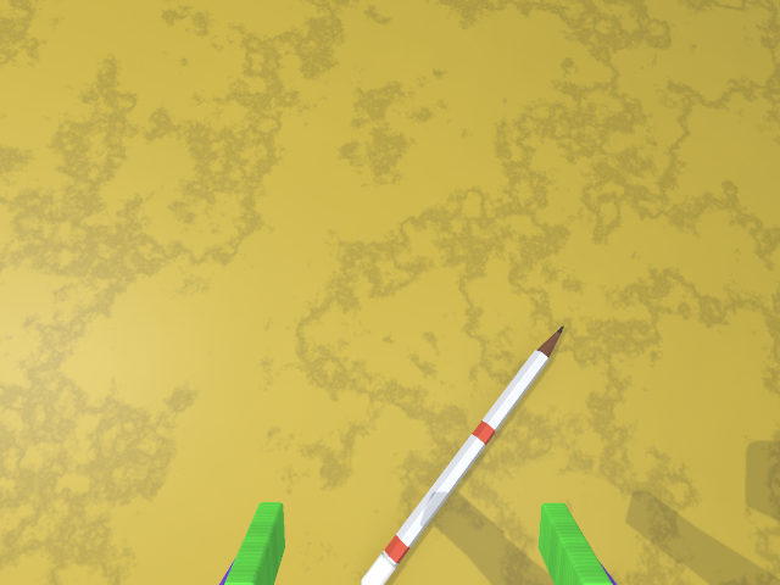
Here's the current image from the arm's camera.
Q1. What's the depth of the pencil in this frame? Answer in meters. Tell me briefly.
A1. Roughly 0.198 m.

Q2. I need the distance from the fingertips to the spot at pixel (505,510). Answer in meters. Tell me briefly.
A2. My estimate: 0.098 m.

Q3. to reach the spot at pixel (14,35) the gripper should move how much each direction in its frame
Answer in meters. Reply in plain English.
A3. Approximately 0.212 m to the left, 0.179 m up and 0.156 m forward.

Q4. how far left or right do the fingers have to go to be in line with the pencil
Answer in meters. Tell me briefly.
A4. It's 0.025 m to the right.

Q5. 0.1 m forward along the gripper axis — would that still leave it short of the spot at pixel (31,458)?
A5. nope

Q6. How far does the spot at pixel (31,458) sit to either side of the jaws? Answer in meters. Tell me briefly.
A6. Approximately 0.161 m to the left.

